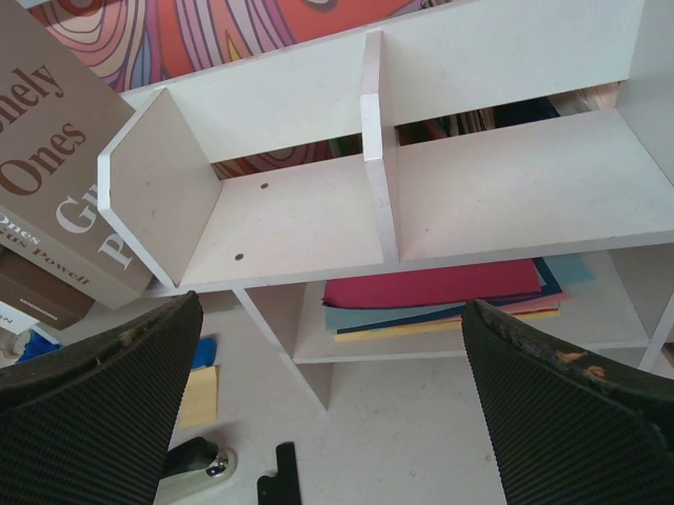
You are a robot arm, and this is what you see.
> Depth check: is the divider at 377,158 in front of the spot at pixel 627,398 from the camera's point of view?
no
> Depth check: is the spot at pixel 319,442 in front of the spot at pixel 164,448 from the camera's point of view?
no
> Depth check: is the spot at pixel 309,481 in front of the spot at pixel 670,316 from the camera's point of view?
no
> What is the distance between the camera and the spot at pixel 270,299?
38.2 cm
